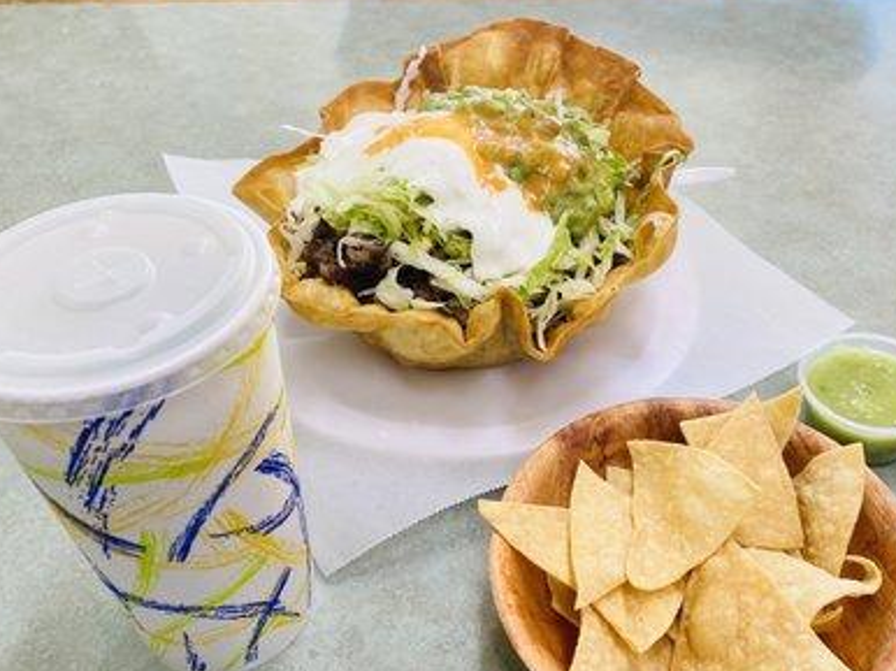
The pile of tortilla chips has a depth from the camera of 41.9 cm.
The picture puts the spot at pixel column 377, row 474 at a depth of 49.1 cm.
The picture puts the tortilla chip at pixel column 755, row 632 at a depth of 39.8 cm.
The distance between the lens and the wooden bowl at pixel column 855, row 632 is 41.4 cm.
